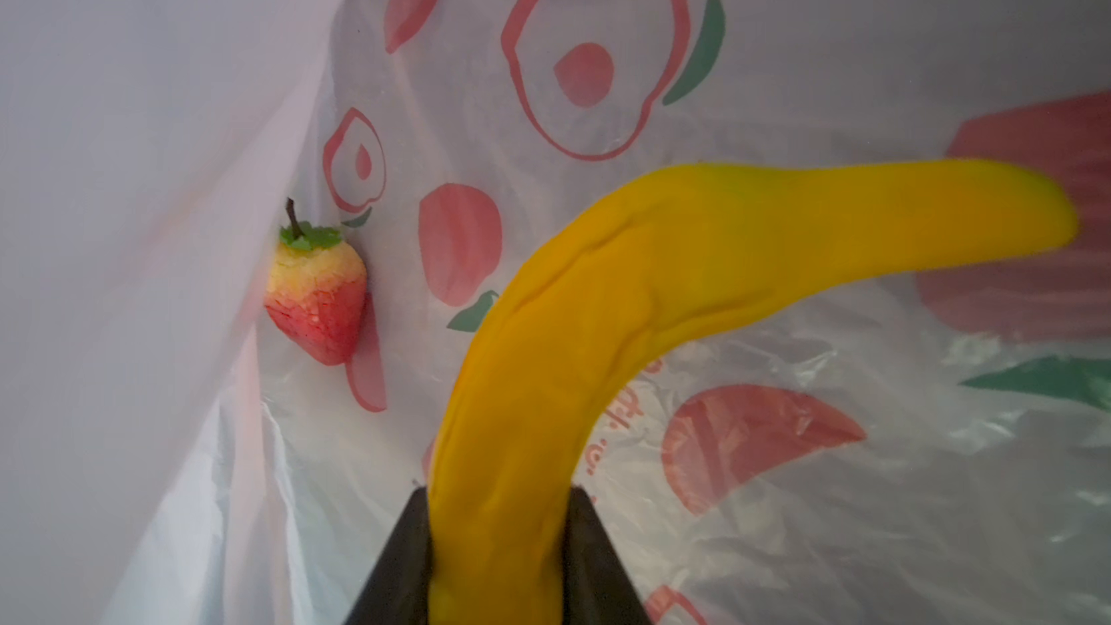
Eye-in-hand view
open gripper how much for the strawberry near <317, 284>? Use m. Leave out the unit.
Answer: 0.045
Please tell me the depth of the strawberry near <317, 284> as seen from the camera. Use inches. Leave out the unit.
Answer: 8.2
